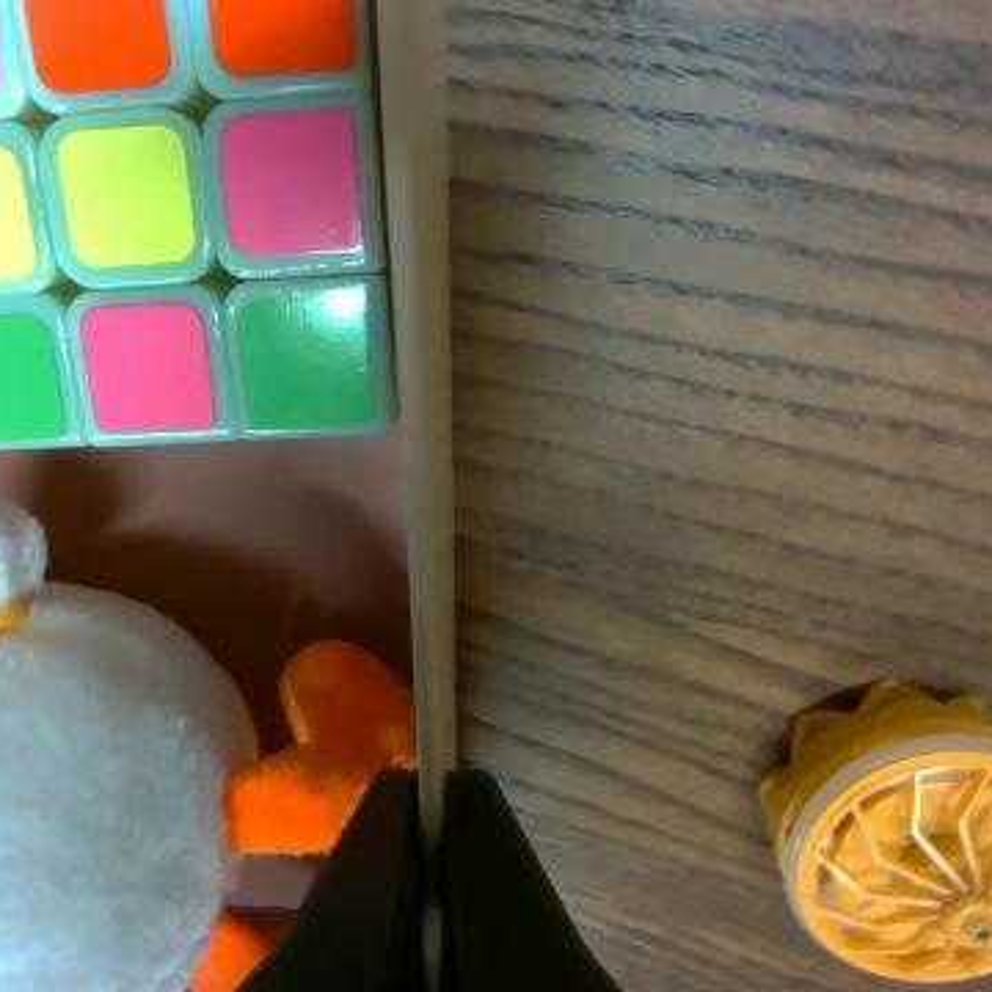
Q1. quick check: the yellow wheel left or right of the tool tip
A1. Right.

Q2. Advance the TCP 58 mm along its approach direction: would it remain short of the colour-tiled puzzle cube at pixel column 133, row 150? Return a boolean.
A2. False

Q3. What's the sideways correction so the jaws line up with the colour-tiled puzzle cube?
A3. 33 mm to the left.

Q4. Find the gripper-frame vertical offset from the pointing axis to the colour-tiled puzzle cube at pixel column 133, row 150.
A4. 64 mm up.

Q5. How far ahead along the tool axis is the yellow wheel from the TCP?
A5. About 43 mm.

